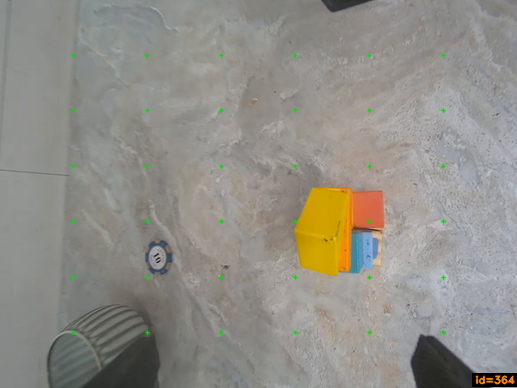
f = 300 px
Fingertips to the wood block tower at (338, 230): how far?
0.133 m

